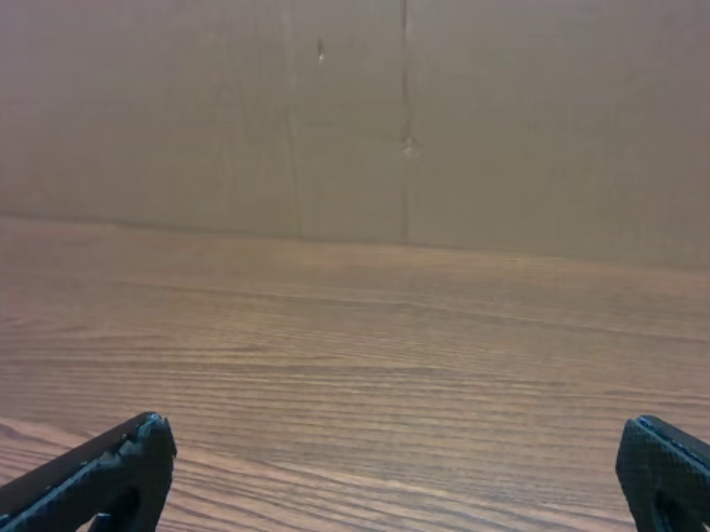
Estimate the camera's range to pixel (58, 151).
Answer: 72.8 centimetres.
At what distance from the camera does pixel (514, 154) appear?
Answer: 55.2 centimetres.
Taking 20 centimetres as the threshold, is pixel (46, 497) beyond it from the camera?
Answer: No.
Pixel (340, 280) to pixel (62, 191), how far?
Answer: 48.7 centimetres.
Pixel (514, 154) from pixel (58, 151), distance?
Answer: 64.2 centimetres.
